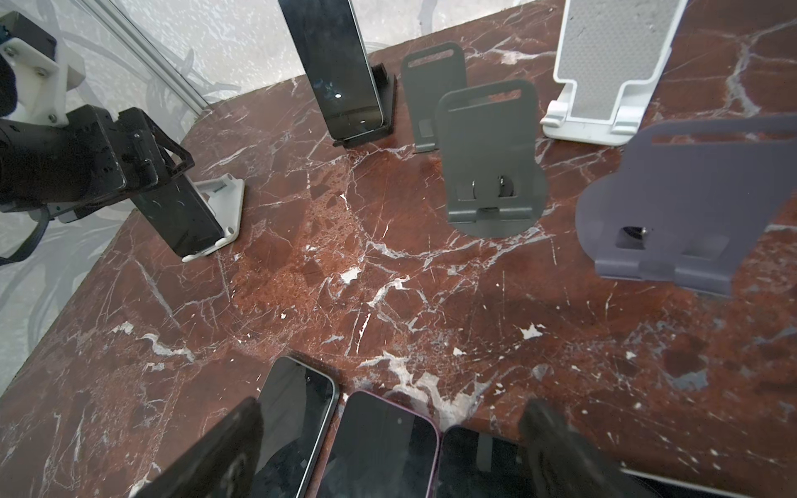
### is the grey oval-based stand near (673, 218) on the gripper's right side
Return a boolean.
True

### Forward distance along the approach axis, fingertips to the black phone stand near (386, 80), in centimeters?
About 38.6 cm

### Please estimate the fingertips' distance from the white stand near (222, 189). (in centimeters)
About 42.3 cm

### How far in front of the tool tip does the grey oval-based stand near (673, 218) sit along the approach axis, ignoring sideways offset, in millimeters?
About 71 mm

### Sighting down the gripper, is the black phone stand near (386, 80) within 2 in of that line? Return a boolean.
False

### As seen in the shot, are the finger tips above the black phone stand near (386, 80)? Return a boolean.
False

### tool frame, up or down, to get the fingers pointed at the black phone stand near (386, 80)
Up

